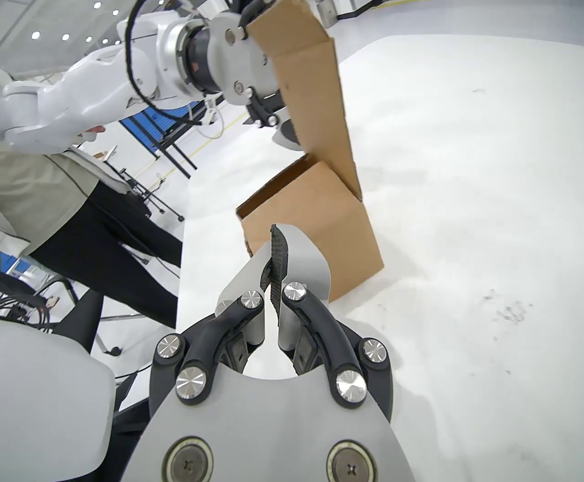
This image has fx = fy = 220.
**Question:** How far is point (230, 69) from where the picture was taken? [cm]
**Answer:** Somewhere near 19.7 cm.

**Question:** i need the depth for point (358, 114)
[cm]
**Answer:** Depth: 33.4 cm.

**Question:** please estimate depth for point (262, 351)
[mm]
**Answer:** Point (262, 351) sits about 193 mm away.

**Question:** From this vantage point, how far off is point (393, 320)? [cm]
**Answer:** About 15.2 cm.

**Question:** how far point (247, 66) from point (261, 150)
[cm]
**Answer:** About 26.6 cm apart.

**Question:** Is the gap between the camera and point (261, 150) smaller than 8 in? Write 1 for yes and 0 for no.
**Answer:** 0

